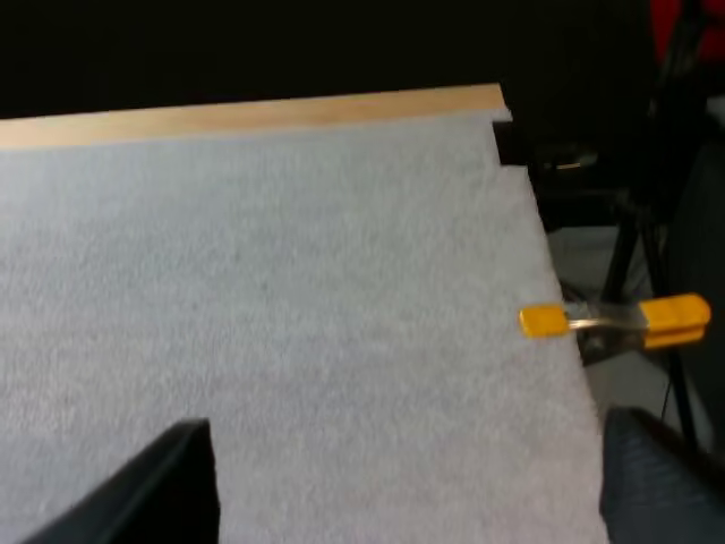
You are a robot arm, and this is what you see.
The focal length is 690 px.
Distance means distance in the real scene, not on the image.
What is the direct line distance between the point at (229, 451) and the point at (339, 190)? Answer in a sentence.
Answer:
distance from the point at (229, 451) to the point at (339, 190) is roughly 24.9 cm
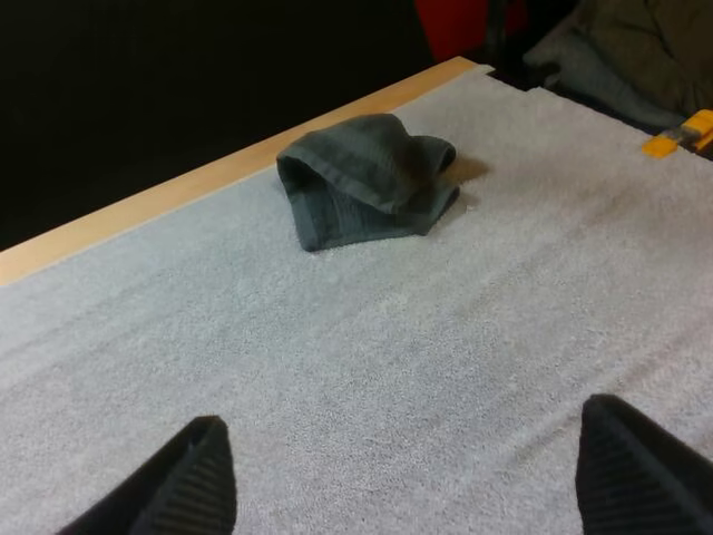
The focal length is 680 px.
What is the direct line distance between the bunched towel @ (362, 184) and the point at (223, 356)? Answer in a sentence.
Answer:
distance from the bunched towel @ (362, 184) to the point at (223, 356) is roughly 21.0 cm
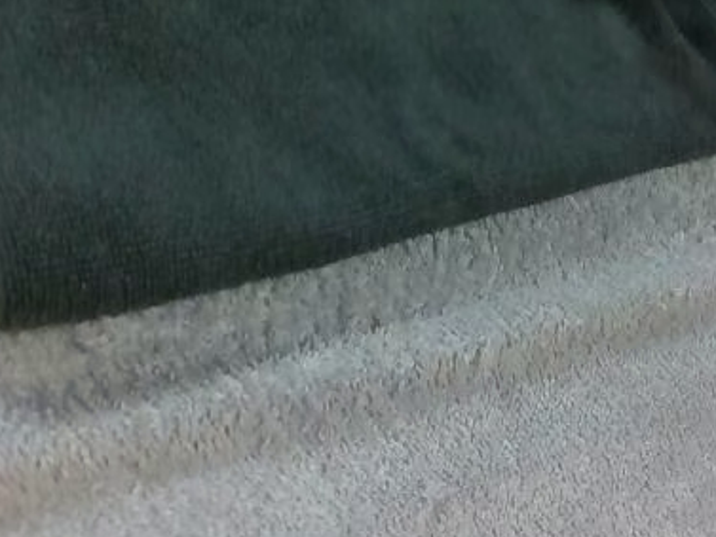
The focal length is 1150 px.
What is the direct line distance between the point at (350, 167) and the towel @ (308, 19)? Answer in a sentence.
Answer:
distance from the point at (350, 167) to the towel @ (308, 19) is roughly 4.9 cm
